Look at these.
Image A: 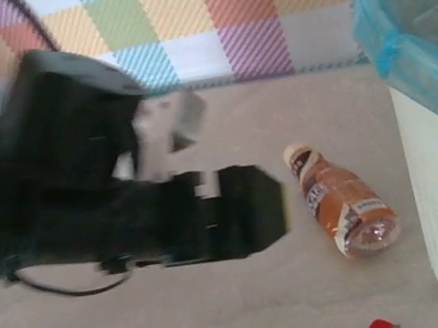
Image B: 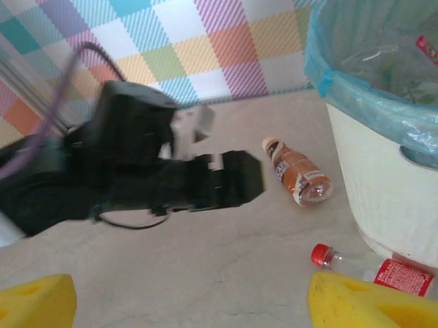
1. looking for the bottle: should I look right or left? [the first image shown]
right
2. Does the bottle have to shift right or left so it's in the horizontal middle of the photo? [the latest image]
left
